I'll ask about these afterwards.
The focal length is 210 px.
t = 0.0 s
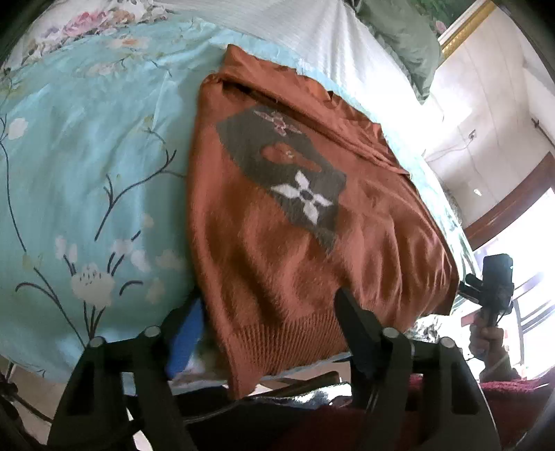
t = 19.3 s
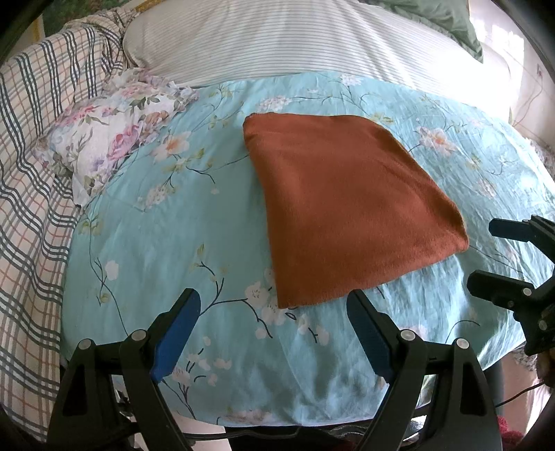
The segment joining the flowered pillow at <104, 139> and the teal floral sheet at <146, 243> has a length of 301 mm.
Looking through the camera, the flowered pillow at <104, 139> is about 318 mm away.
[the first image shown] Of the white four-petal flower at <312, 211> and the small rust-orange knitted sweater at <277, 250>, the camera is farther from the white four-petal flower.
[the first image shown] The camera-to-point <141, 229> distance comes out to 121 mm.
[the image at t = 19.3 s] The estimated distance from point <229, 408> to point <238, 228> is 188 mm.
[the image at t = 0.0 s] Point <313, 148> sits 254 mm from the camera.
